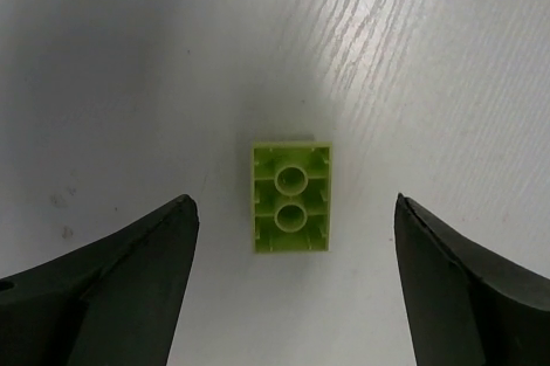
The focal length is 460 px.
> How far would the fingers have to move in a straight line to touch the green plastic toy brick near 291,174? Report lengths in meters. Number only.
0.036
